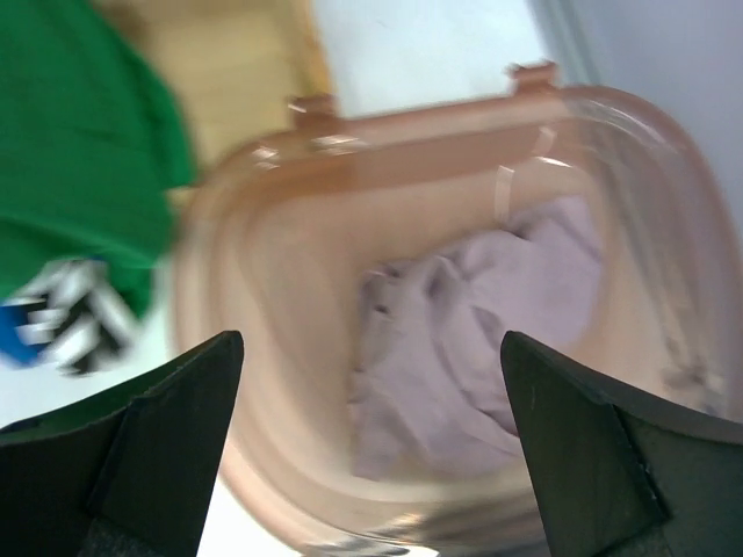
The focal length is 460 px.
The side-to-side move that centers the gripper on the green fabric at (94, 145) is 0.19 m left.
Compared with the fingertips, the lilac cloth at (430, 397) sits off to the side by 0.05 m right.
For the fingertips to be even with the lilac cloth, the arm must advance 0.09 m.
